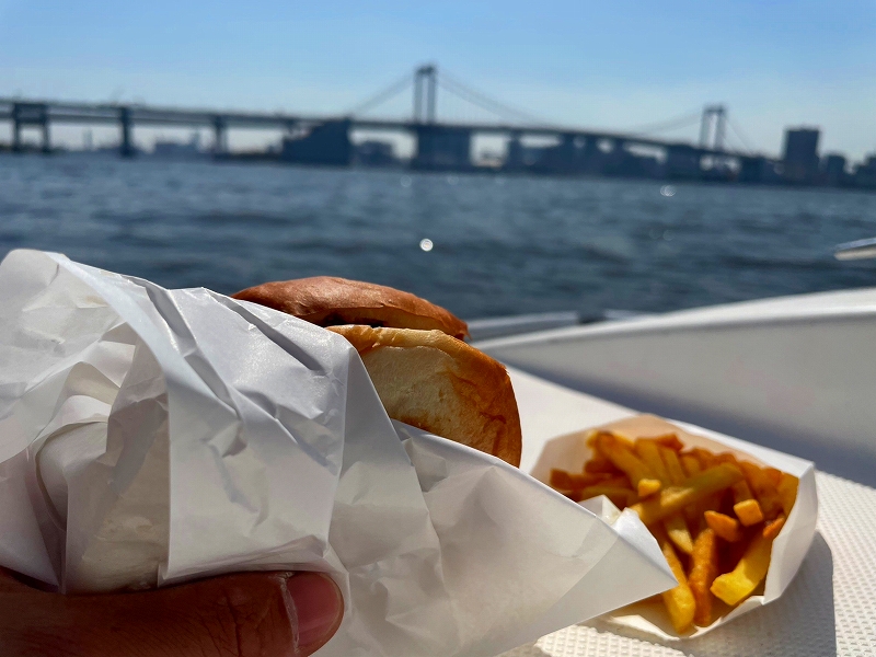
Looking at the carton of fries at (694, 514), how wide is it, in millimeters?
104 millimeters
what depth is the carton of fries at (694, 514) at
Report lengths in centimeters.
34.7 centimeters
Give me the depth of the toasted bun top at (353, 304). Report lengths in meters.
0.282 meters
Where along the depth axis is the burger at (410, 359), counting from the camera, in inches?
10.5 inches
